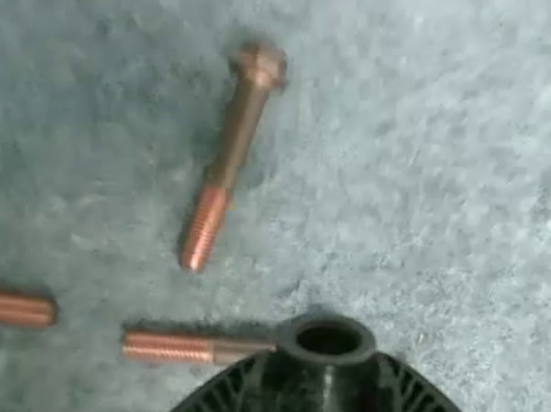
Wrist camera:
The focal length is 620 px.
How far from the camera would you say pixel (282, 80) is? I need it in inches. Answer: 8.1 inches
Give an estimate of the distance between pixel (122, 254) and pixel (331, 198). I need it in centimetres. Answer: 7.1 centimetres
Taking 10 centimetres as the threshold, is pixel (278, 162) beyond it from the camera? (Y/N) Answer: Y
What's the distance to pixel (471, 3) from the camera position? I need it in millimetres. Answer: 215 millimetres
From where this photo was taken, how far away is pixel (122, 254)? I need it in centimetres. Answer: 21.1 centimetres
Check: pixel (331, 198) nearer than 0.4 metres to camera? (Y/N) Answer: Y
